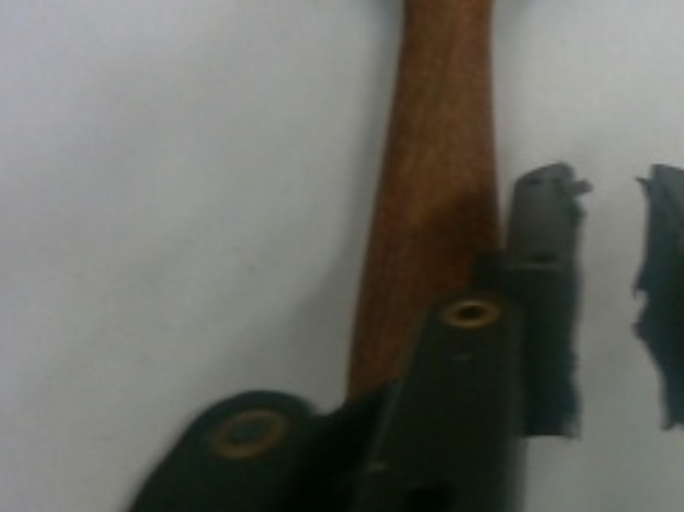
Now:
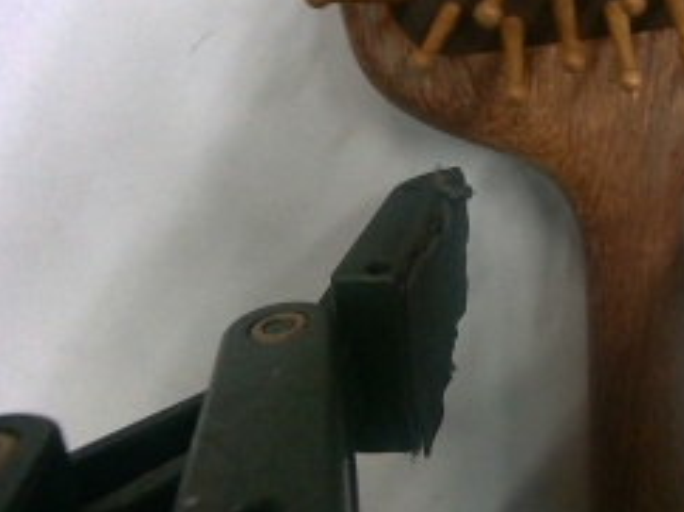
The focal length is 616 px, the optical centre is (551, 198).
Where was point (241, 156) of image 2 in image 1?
out of view
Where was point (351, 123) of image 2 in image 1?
out of view
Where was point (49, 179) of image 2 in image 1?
out of view
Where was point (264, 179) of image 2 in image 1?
out of view
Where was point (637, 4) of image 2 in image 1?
out of view
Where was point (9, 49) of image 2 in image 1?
out of view
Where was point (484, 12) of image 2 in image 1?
out of view
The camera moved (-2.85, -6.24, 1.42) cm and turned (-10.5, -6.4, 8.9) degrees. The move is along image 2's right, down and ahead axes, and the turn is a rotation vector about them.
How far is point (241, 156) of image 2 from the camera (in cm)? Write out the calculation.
Match in image 1: out of view, so can't triangulate
Depth by eye ~ 11.0 cm
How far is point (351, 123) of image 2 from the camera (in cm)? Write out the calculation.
Match in image 1: out of view, so can't triangulate
Depth by eye ~ 10.9 cm
